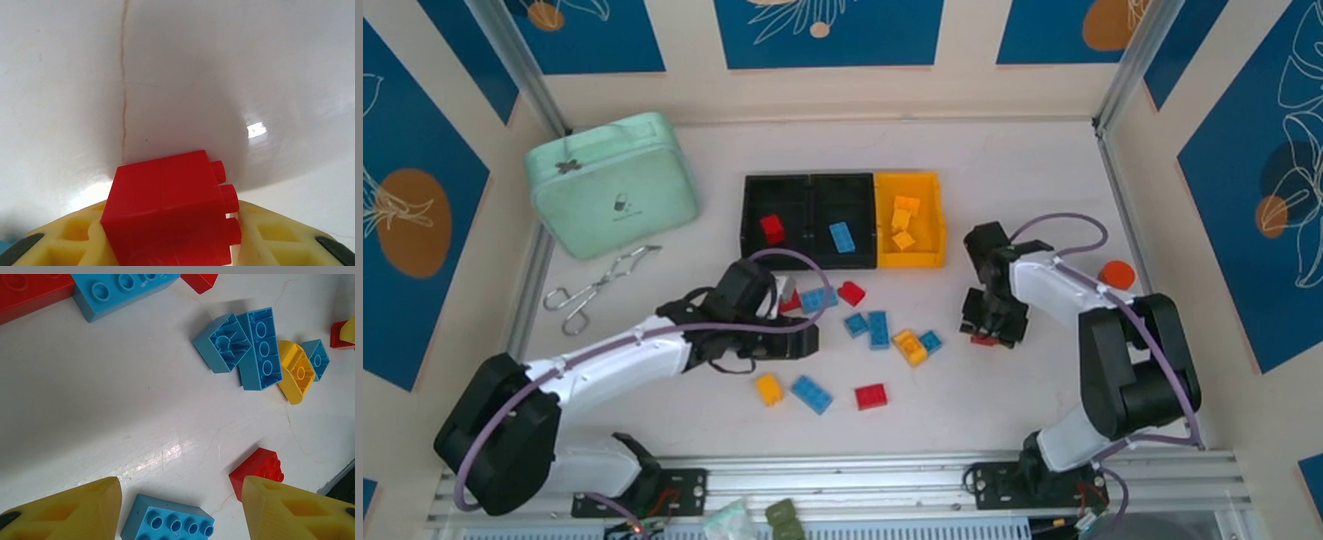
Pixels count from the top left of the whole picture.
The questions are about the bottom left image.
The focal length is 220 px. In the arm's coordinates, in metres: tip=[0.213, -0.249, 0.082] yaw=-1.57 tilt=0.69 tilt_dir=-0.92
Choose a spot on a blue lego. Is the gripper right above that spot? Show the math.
Blue lego: at (166, 522)
Going straight down, the gripper lands at: (128, 454)
Error right in the picture: about 0.020 m
Error up in the picture: about -0.047 m
Picture right, in the arm's axes = (cos(yaw), sin(yaw)) = (cos(-1.57), sin(-1.57)) = (0.001, -1.000)
Picture up, in the arm's axes = (-sin(yaw), cos(yaw)) = (1.000, 0.001)
Move = error right * picture right + error up * picture up = 0.020 * (0.001, -1.000) + (-0.047) * (1.000, 0.001) = (-0.047, -0.020) m
Target = tip + move = (0.213, -0.249) + (-0.047, -0.020) = (0.166, -0.269) m
Distance to move = sqrt((-0.047)^2 + (-0.020)^2) = 0.051 m
Lined up (within 0.02 m)? 0.051 >= 0.02, so no
